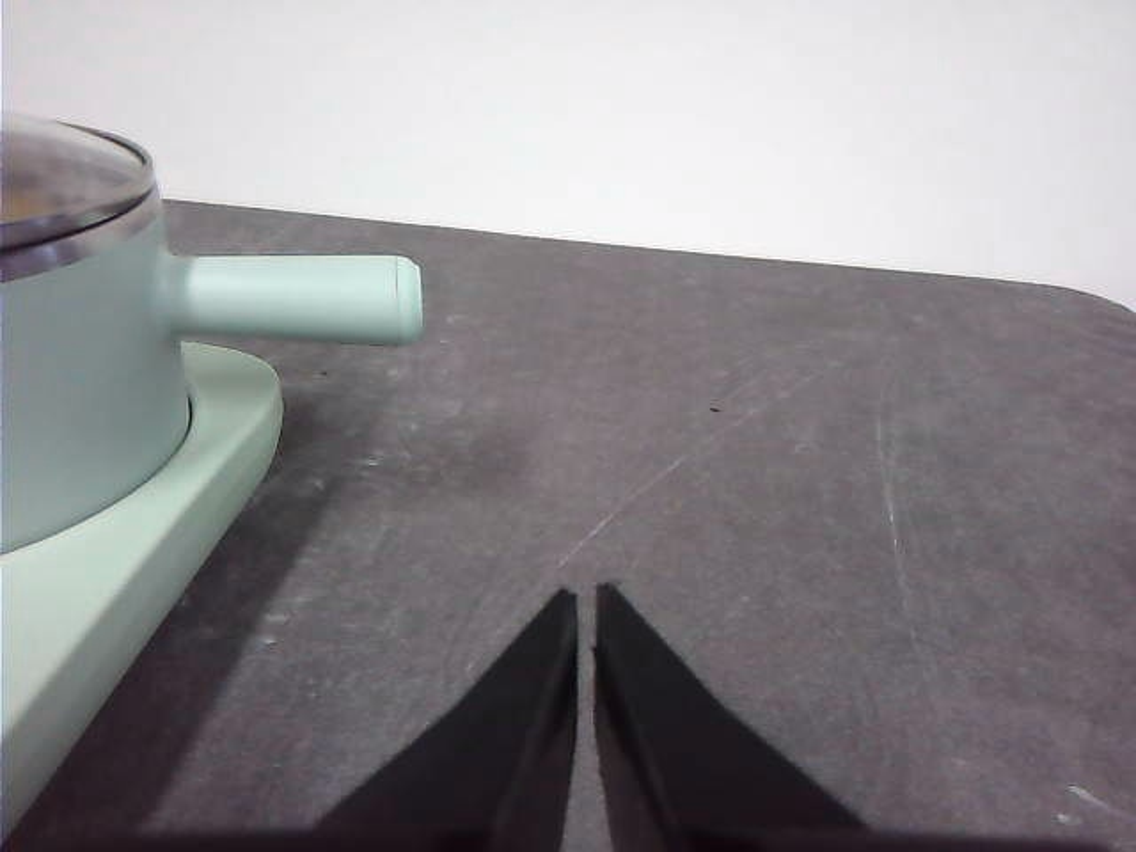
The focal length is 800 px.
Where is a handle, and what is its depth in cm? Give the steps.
Pixel: (345, 297)
Edges: (165, 299), (419, 299)
Span in the image = 419 − 165 = 254 px
True span ≈ 8.0 cm
Depth = focal length × true span / span in the image = 800 × 8.0 / 254 = 25.2 cm
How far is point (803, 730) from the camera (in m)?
0.277
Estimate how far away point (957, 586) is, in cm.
35.1
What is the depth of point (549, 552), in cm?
34.5
